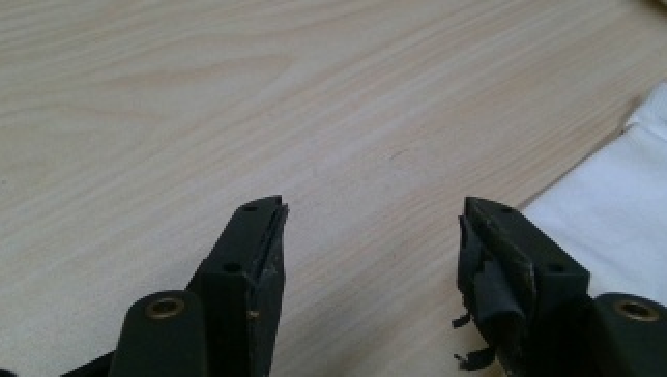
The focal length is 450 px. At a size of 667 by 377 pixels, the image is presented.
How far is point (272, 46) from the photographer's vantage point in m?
0.185

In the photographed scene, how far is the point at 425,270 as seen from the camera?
0.140 metres

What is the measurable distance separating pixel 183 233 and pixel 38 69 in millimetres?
86

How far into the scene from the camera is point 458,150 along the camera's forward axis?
0.169 metres

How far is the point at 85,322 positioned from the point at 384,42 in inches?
6.01

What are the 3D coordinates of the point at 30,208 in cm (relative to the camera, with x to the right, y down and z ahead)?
(-9.1, 0.6, 13.4)

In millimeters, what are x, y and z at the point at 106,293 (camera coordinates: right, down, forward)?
(-63, 29, 123)

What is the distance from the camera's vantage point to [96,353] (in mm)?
115

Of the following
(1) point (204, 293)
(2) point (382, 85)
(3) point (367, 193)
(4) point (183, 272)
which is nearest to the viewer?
(1) point (204, 293)

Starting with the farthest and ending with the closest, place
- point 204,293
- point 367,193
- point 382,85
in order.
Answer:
point 382,85, point 367,193, point 204,293

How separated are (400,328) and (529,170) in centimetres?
8.1

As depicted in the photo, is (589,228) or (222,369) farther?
(589,228)

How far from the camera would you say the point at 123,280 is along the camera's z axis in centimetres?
12.6

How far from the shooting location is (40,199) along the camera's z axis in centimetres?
13.6

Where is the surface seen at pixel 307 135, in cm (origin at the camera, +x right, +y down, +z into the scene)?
(-0.9, -1.9, 16.3)

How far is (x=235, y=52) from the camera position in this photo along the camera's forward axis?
18.0 centimetres

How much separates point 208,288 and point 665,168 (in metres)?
0.177

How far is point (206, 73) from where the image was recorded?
0.564ft

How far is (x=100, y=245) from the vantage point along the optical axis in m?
0.130

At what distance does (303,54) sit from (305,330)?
0.365ft

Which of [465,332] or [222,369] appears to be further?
[465,332]

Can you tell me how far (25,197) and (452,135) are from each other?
0.475ft

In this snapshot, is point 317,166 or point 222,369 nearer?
point 222,369
